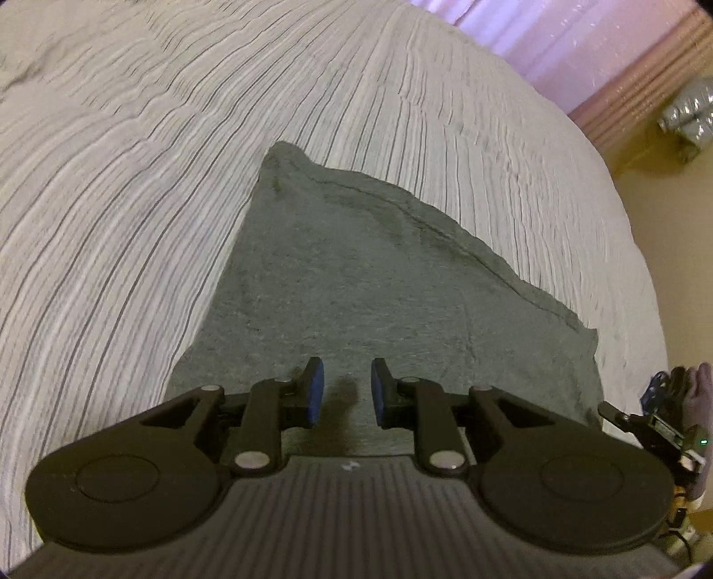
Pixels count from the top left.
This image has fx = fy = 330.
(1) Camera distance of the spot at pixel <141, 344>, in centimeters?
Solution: I'd say 16.0 cm.
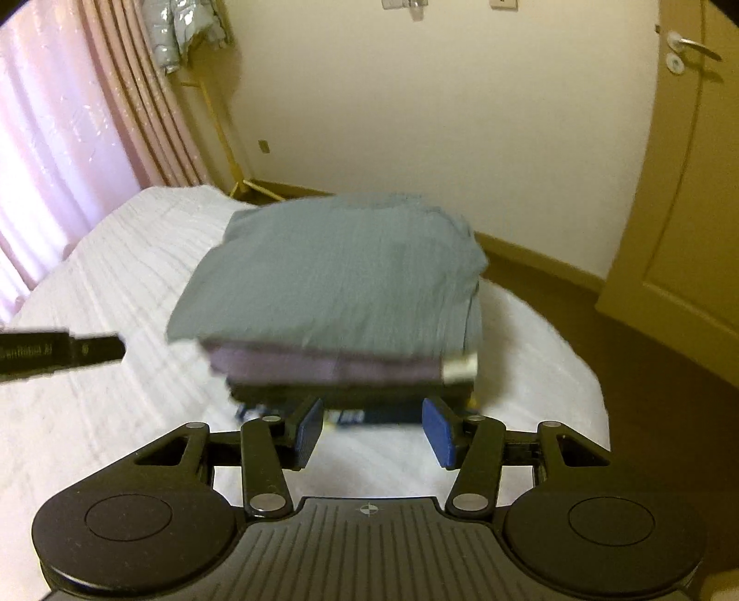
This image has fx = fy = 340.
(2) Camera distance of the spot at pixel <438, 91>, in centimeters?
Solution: I'd say 95.1 cm.
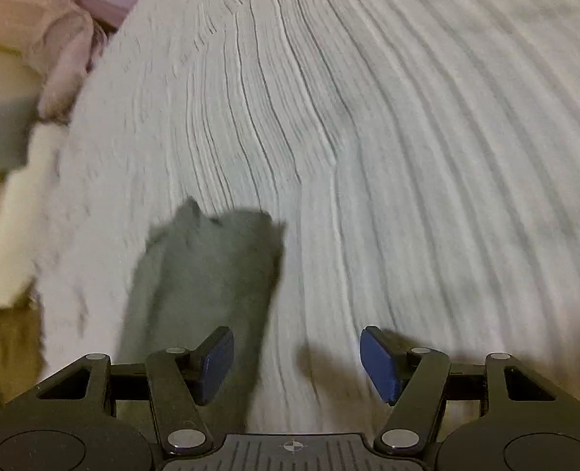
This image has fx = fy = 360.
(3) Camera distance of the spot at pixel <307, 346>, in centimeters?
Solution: I'd say 16.8 cm.
